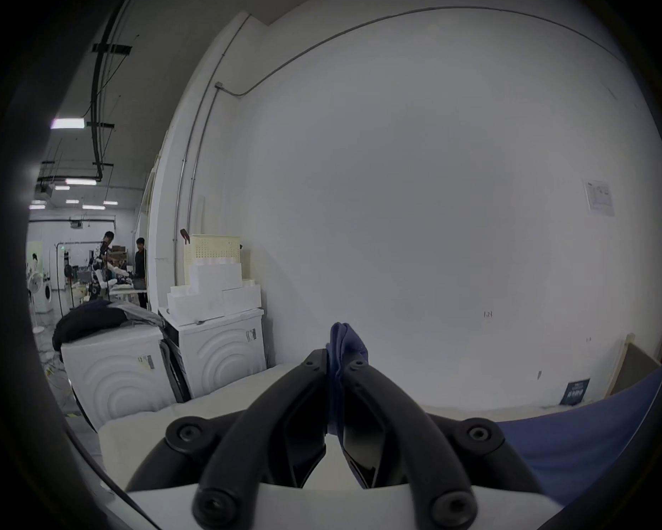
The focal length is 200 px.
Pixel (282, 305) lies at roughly 51.3 inches from the camera.
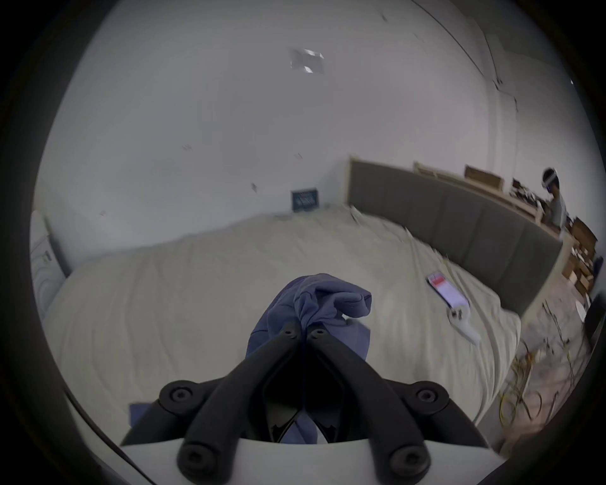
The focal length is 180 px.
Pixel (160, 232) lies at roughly 32.2 inches from the camera.
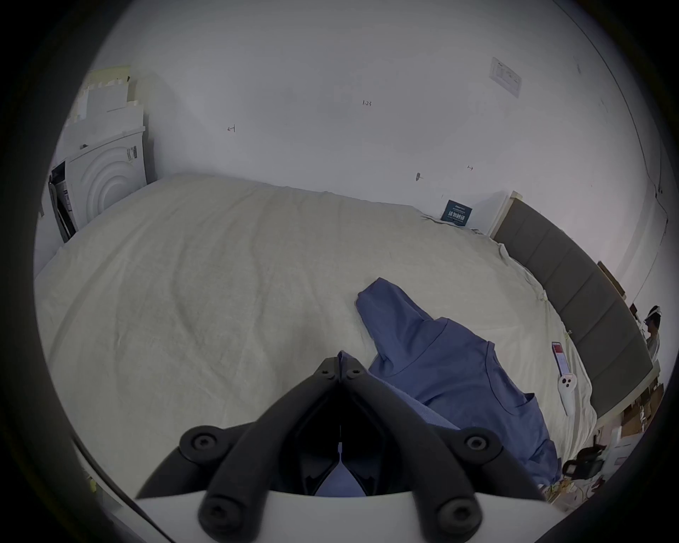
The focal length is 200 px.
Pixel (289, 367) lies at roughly 10.5 inches from the camera.
